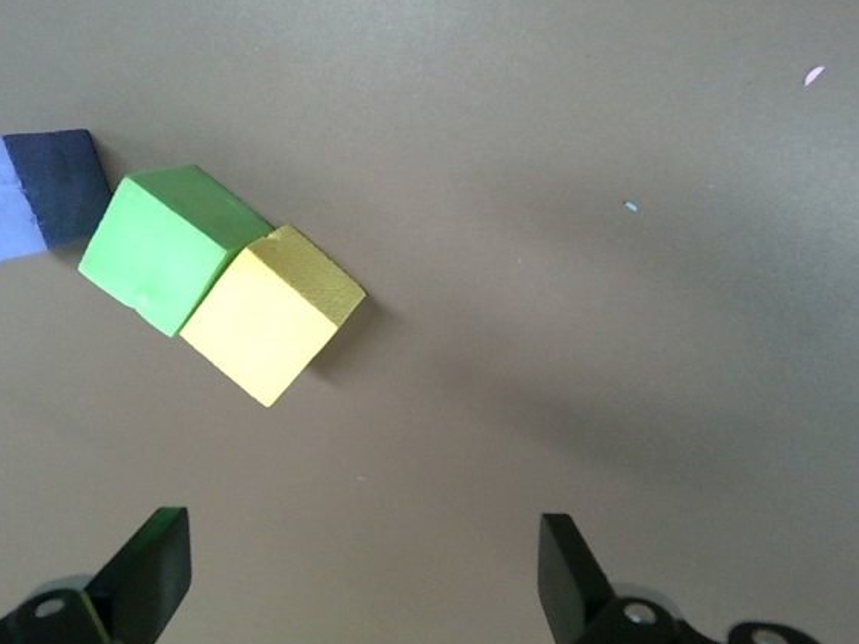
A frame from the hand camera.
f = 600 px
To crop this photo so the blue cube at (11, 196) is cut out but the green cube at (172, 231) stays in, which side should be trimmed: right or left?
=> left
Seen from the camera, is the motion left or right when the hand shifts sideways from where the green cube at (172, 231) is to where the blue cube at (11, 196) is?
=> left
